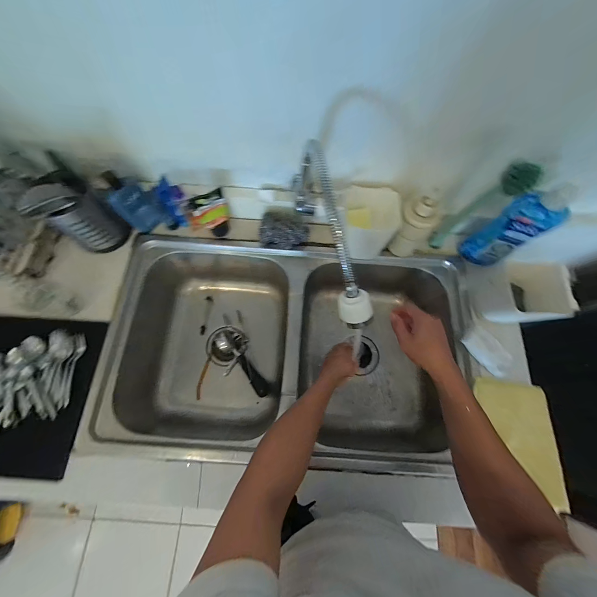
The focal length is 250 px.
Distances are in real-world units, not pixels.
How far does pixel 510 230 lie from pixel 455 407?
0.371 metres

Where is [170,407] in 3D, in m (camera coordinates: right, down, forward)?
(-0.326, 0.278, 0.647)

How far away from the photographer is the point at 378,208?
0.549 m

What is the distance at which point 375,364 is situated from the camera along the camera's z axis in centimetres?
71.9

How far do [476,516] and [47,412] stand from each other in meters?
0.751

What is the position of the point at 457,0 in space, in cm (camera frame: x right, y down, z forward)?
(32.1, -60.3, 51.4)

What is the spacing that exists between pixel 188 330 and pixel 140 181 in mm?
383

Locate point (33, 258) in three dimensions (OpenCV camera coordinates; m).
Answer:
(-0.595, -0.089, 0.570)

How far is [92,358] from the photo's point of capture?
0.537 m

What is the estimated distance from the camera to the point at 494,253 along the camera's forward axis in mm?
566

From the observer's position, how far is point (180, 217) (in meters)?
0.598

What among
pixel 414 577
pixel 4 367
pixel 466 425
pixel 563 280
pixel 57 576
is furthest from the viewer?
pixel 57 576

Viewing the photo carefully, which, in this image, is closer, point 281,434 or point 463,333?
point 281,434

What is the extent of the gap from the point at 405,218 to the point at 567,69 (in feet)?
1.033

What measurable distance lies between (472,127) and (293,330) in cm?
62.9

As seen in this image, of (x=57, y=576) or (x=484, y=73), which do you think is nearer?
(x=484, y=73)

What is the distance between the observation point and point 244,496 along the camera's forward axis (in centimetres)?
30.8

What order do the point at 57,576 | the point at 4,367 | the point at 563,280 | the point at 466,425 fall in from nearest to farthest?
the point at 466,425 < the point at 563,280 < the point at 4,367 < the point at 57,576

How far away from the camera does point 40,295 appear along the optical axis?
19.96 inches

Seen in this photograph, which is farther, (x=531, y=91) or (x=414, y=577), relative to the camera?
(x=531, y=91)

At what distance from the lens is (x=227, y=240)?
0.637 metres

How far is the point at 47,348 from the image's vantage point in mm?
522

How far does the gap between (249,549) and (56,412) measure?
0.477 metres
